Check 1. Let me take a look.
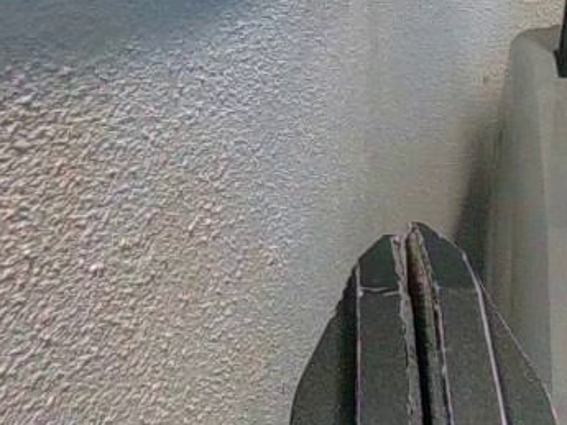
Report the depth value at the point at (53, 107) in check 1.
16.6 centimeters
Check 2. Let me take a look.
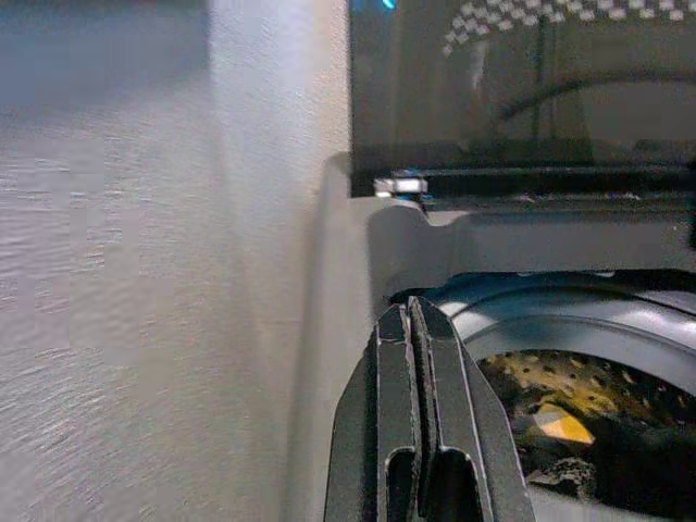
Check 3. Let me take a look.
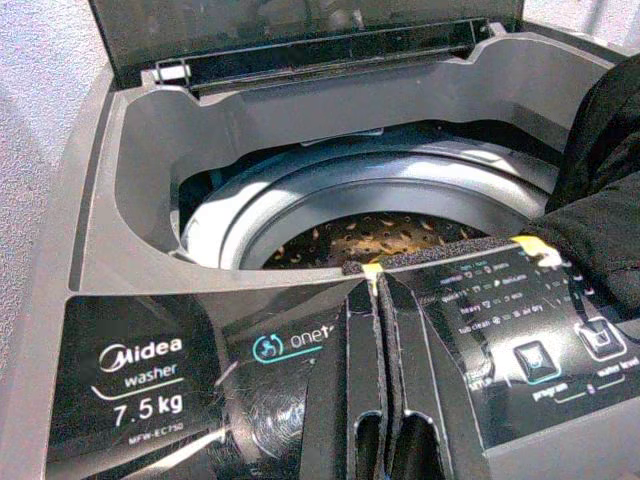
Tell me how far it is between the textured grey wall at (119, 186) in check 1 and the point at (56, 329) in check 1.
4.4 centimeters
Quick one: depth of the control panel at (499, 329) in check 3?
16.7 centimeters
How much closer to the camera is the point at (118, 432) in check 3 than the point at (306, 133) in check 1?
26.5 centimeters
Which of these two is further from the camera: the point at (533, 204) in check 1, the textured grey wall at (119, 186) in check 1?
The point at (533, 204) in check 1
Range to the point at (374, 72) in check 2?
35.4 centimeters
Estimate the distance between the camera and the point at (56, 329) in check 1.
18.1 centimeters
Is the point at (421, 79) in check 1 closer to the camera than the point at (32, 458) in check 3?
Nope
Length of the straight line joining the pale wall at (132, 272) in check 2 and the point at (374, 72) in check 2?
23.6 centimeters
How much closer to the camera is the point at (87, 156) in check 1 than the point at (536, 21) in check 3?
25.7 centimeters
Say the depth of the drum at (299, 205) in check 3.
52.6 centimeters
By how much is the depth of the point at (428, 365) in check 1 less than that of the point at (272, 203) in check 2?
51.1 centimeters
